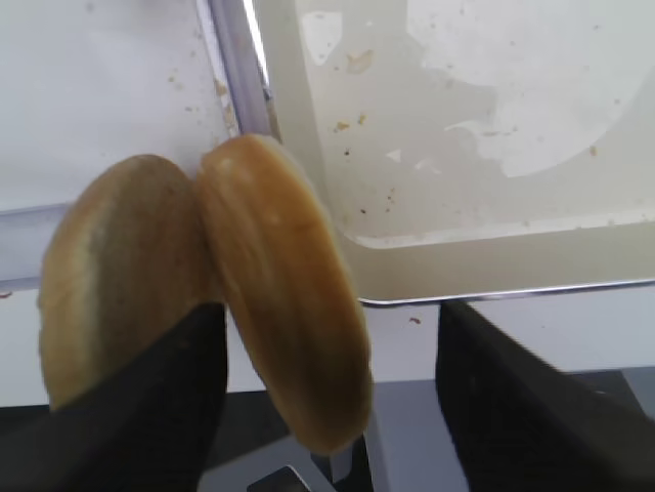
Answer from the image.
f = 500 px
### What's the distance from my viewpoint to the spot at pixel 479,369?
That's 9.3 centimeters.

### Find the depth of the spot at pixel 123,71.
17.3 centimeters.

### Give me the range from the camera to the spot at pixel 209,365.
I'd estimate 10.6 centimeters.

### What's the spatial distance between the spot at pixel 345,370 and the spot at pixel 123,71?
I get 12.8 centimeters.

